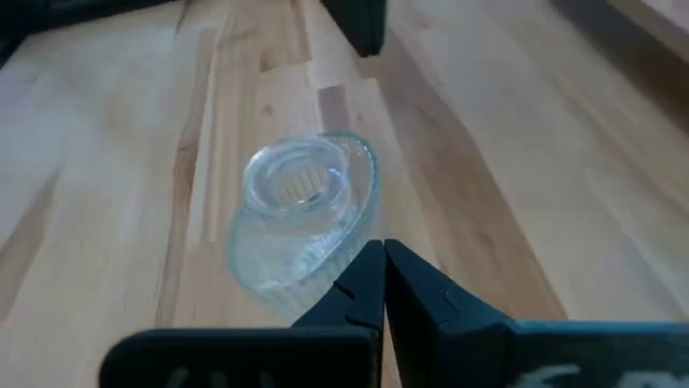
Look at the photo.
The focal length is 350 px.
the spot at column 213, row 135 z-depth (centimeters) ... 24.8
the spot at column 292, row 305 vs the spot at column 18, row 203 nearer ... spot at column 292, row 305
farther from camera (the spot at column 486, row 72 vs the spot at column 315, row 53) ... spot at column 315, row 53
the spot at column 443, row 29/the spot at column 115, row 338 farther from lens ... spot at column 443, row 29
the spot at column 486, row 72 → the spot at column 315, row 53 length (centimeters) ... 13.6
